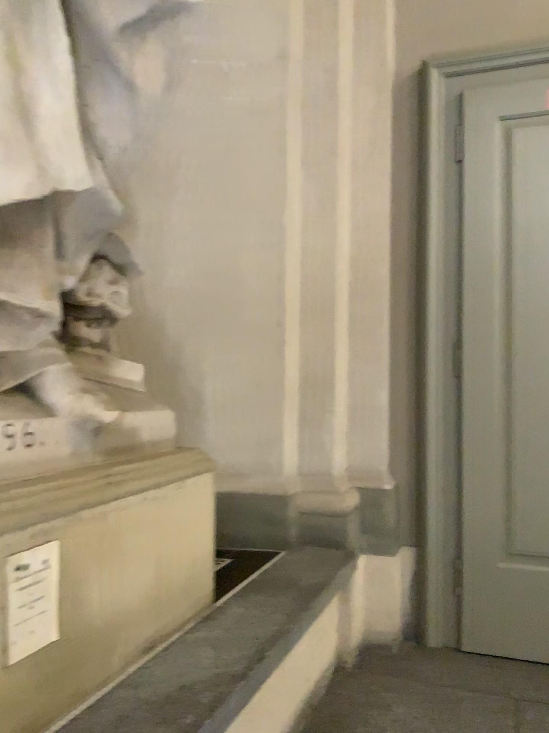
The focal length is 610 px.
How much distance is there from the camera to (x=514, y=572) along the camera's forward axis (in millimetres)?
2670

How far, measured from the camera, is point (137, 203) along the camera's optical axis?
2.69 meters

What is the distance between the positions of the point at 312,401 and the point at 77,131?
1.90m

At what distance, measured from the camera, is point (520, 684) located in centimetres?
245

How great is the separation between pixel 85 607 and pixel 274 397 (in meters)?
1.42

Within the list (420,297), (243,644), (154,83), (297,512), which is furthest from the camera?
(420,297)

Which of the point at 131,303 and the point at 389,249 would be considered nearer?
the point at 131,303

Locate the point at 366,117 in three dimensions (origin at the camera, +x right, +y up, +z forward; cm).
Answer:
(44, 120, 299)

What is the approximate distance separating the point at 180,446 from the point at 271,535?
0.56 m

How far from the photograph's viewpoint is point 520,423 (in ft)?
8.73

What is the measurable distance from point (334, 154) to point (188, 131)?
69cm

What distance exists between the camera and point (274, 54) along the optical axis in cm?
276

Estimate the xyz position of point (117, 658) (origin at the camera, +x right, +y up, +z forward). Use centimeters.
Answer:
(-39, -72, 150)

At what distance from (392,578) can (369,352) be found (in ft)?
3.56

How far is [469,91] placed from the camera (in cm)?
288

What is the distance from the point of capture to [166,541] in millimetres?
1715

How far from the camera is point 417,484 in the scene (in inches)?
115

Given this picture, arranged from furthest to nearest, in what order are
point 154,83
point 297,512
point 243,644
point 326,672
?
point 297,512 → point 326,672 → point 243,644 → point 154,83

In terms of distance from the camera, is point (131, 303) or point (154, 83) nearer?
point (154, 83)

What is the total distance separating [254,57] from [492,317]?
5.17 feet

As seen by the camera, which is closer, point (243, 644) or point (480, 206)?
point (243, 644)

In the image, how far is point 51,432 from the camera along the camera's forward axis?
1.40 meters

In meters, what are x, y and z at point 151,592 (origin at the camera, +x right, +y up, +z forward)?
(-0.33, -0.61, 1.64)
